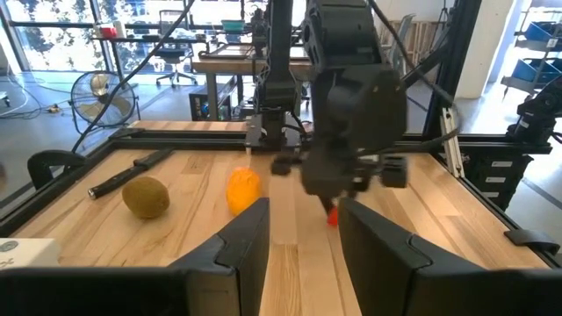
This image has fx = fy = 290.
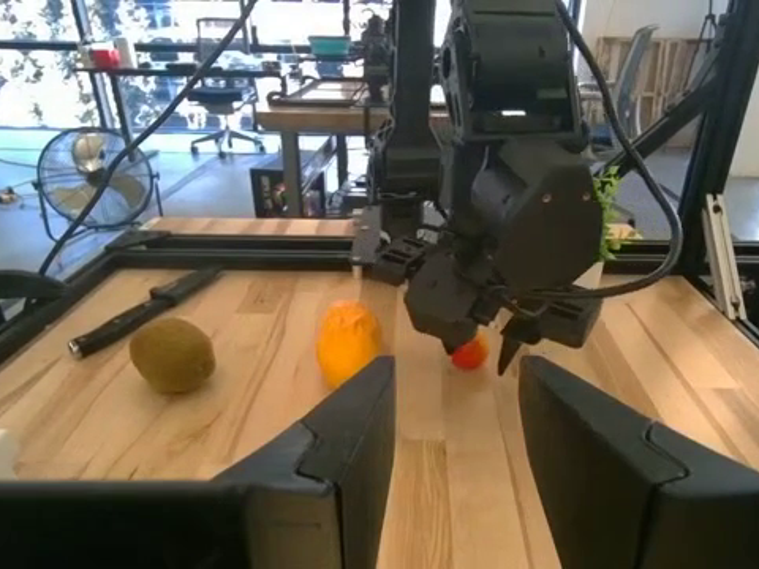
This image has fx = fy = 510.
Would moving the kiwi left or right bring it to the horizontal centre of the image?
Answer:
right
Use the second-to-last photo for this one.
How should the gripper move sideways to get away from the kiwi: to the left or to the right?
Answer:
right
